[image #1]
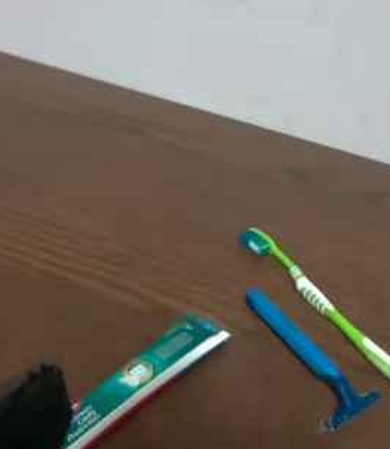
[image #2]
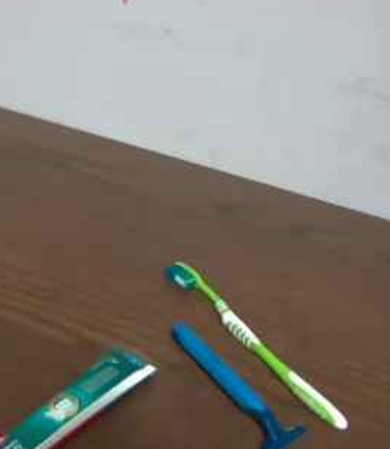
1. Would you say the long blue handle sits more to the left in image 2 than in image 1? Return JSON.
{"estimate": "yes"}
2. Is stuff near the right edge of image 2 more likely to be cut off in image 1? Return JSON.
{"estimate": "yes"}
